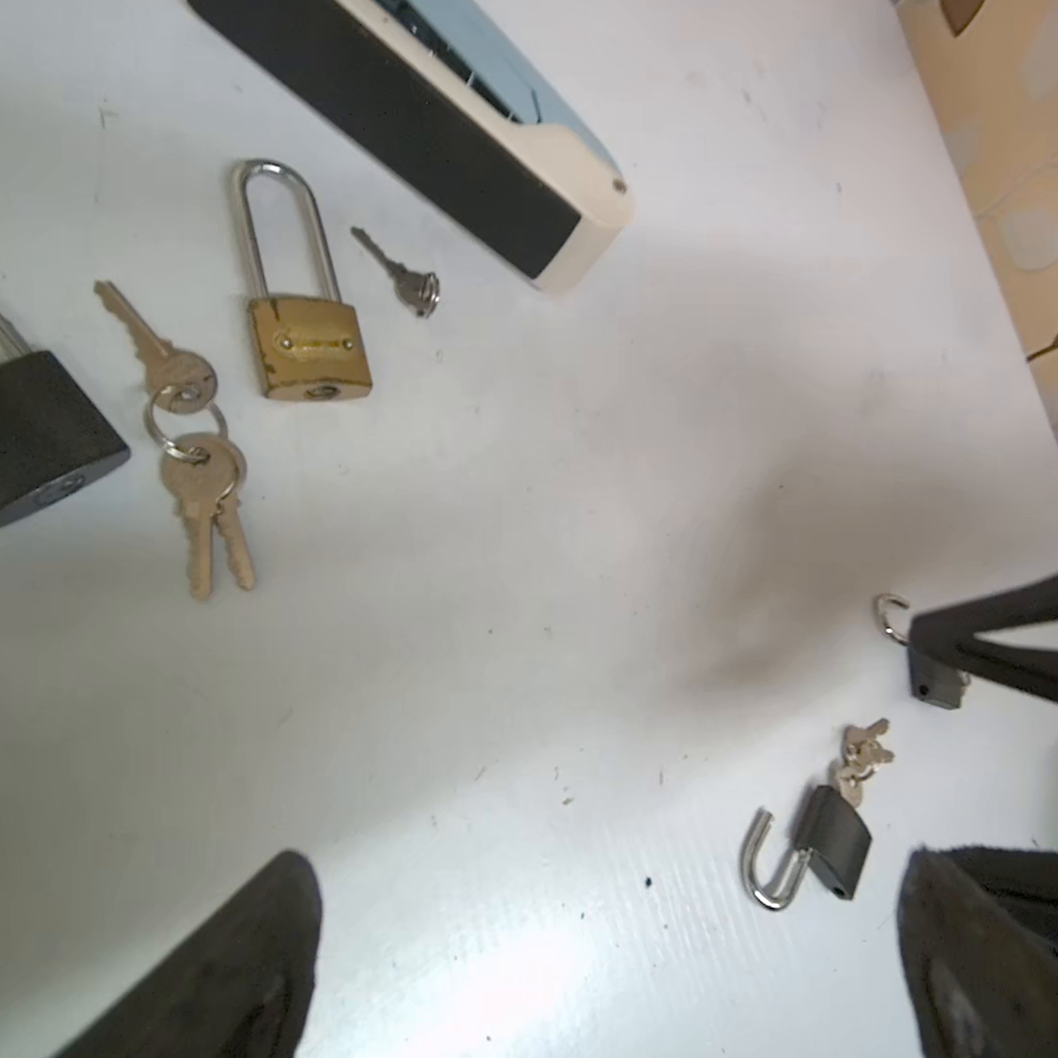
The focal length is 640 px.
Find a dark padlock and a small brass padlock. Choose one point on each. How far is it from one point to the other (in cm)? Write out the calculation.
Dark padlock: pixel (11, 434), depth: about 14.3 cm
Small brass padlock: pixel (304, 329), depth: about 18.8 cm
Gap in the image plane: about 5.6 cm
Depth gap = 18.8 - 14.3 = 4.5 cm
Total distance = sqrt(gap in the image plane^2 + depth gap^2) = sqrt(5.6^2 + 4.5^2) = 7.2 cm
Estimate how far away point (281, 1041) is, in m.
0.08
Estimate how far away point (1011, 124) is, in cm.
63.4
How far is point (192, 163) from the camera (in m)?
0.19
